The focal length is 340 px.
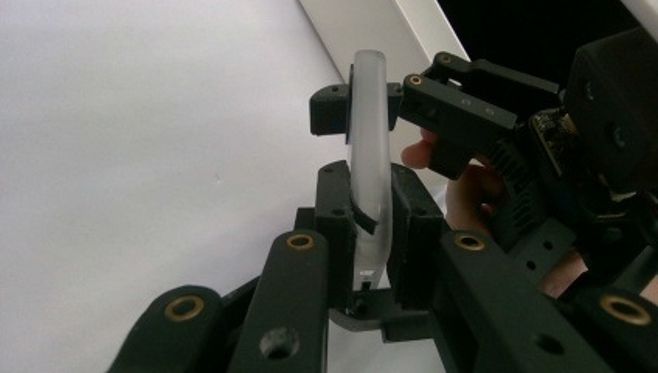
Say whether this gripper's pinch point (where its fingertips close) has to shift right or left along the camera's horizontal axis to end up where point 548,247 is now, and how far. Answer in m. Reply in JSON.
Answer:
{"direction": "right", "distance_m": 0.067}

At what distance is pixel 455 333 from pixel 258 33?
1.000ft

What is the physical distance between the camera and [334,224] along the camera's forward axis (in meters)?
0.079

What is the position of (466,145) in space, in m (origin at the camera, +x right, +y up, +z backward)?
(0.060, 0.018, -0.148)

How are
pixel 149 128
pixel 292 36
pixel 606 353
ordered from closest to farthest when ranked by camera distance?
pixel 606 353
pixel 149 128
pixel 292 36

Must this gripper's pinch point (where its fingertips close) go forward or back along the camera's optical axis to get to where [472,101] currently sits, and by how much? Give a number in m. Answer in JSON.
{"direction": "forward", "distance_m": 0.032}

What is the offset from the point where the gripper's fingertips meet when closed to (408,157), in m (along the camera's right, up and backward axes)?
(0.031, 0.017, -0.062)

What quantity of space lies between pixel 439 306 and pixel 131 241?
6.85 inches

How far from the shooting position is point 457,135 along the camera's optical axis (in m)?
0.148

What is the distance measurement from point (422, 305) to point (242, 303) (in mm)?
45

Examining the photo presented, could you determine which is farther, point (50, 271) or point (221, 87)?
point (221, 87)

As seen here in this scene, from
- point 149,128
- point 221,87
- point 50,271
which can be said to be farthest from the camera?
point 221,87

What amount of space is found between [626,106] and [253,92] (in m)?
0.240

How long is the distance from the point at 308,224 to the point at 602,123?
10.6cm

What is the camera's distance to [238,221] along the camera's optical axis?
0.230 metres

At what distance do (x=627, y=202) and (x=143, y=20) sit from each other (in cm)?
29.3

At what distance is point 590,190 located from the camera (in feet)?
0.390

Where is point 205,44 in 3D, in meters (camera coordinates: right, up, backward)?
(-0.098, 0.113, -0.265)

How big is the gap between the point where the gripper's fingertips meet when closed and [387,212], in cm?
2.3

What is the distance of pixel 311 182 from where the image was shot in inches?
11.20

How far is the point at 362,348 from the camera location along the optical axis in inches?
10.20

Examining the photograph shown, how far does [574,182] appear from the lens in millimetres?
121

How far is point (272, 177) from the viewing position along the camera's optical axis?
26.1 centimetres

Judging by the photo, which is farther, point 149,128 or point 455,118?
point 149,128

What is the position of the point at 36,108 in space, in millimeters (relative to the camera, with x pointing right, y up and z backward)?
(-158, 42, -180)

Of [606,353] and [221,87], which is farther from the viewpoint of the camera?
[221,87]

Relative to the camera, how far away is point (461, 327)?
69 mm
